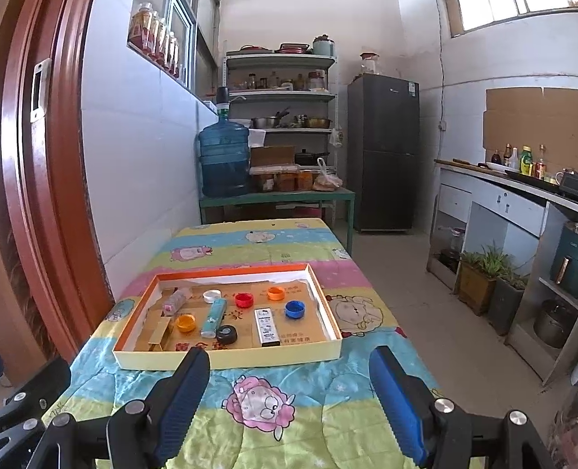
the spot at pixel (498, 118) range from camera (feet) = 4.7
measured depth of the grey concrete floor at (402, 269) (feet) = 5.8
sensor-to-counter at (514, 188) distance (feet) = 3.0
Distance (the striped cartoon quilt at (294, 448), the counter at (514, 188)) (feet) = 4.3
